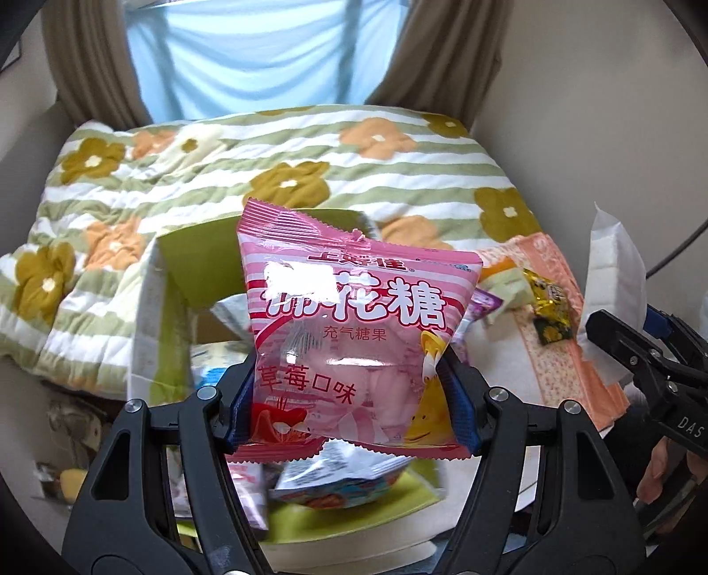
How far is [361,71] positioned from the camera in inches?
45.04

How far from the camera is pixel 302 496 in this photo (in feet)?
0.456

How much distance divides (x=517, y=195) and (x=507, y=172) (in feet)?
1.005

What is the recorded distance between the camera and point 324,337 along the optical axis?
83 mm

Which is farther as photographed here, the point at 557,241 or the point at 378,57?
the point at 378,57

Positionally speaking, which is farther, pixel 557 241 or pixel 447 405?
pixel 557 241

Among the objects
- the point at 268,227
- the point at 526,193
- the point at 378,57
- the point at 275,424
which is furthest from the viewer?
the point at 378,57

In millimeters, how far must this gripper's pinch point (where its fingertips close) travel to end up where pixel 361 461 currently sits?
111

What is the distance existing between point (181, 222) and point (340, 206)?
0.457m

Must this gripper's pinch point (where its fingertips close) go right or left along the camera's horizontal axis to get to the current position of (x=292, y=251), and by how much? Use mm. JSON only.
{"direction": "left", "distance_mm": 23}

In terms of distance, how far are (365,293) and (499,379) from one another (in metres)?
0.357

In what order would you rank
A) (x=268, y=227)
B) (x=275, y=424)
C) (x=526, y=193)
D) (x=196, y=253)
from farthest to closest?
(x=526, y=193)
(x=196, y=253)
(x=268, y=227)
(x=275, y=424)

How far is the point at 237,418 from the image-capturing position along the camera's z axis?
65 mm

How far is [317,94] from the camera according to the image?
1207mm

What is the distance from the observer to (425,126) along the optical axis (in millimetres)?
1049

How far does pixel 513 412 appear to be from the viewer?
0.195 feet

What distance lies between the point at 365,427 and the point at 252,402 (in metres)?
0.036

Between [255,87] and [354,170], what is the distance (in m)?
0.821

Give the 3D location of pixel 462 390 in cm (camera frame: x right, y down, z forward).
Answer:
(3.4, 3.7, 7.4)

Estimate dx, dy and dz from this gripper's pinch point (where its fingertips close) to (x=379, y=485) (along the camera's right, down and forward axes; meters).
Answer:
(0.020, 0.128, 0.029)

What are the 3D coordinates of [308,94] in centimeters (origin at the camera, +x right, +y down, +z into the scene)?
(-23.3, -92.3, 119.1)

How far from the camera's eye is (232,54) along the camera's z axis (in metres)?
0.883

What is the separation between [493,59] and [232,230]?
138.4 centimetres

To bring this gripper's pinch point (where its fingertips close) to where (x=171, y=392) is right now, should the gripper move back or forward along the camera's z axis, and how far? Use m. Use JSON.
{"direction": "forward", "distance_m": 0.094}

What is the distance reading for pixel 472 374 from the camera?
80 millimetres

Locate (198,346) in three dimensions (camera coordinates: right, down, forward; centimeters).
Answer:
(-18.9, 9.1, 28.3)

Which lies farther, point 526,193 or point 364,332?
point 526,193
